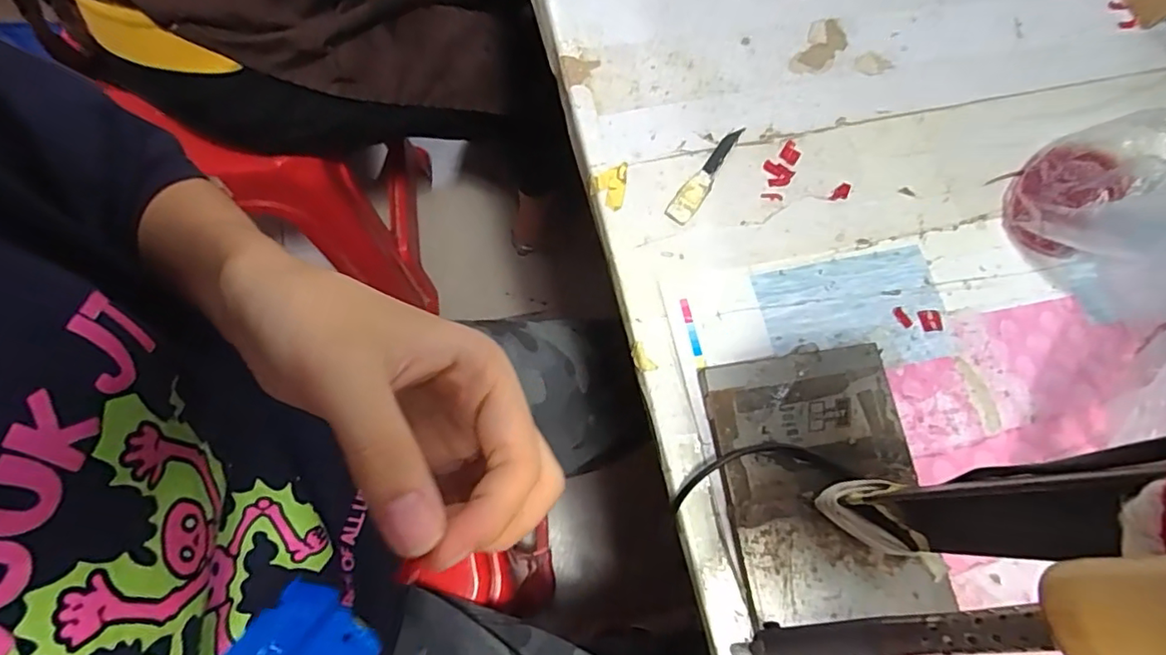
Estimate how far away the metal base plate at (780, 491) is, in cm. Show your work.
Edge pixels: (790, 354), (852, 619)
Physical span across the view ~ 14.0 cm
Apparent span = sqrt((852 - 790)**2 + (619 - 354)**2) = 272 px
Focal length ~ 580 px
Distance = focal length * physical span / apparent span = 580 * 14.0 / 272 = 29.9 cm
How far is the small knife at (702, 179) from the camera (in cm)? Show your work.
Edge pixels: (739, 128), (673, 222)
Physical span across the view ~ 7.1 cm
Apparent span = sqrt((739 - 673)**2 + (222 - 128)**2) = 115 px
Distance = focal length * physical span / apparent span = 580 * 7.1 / 115 = 35.8 cm
